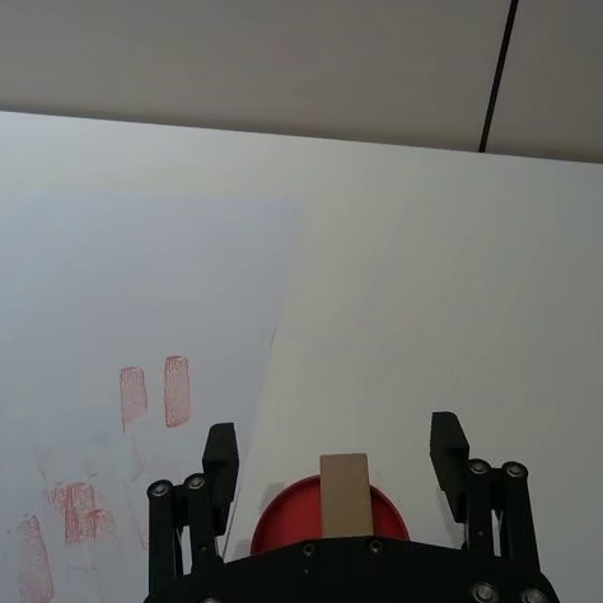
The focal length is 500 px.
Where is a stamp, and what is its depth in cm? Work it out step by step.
Location: (346, 494)
Opposite edges: (320, 496), (369, 494)
Apparent size = sqrt((369 - 320)^2 + (496 - 494)^2) = 49 px
Actual size ≈ 2.0 cm
Distance = focal length * actual size / apparent size = 500 * 2.0 / 49 = 20.4 cm
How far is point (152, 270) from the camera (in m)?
0.334
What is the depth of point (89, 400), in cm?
28.6
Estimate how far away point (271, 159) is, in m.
0.395
